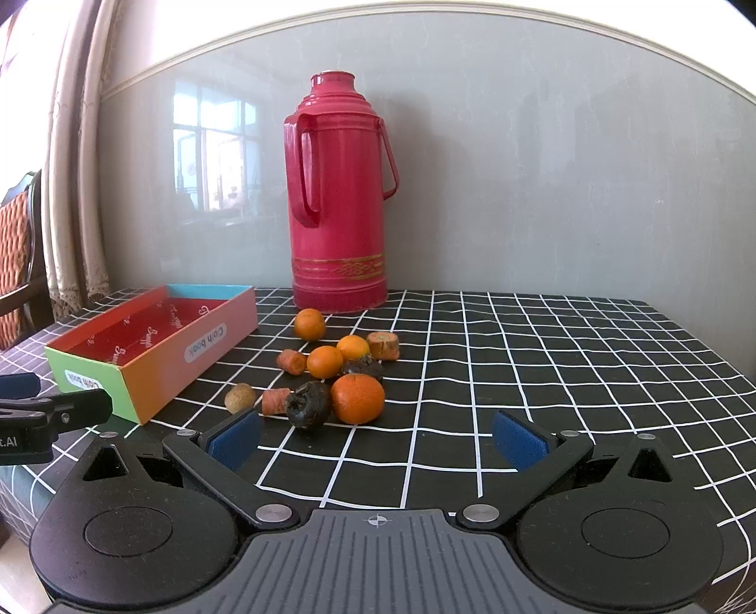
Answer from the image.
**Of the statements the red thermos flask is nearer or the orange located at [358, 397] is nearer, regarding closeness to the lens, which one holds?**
the orange is nearer

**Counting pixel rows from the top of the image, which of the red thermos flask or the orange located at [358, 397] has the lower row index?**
the red thermos flask

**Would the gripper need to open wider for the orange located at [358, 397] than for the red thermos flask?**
no

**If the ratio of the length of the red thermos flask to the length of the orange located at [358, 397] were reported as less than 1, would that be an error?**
yes

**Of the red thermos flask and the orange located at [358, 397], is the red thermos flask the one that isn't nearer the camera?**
yes

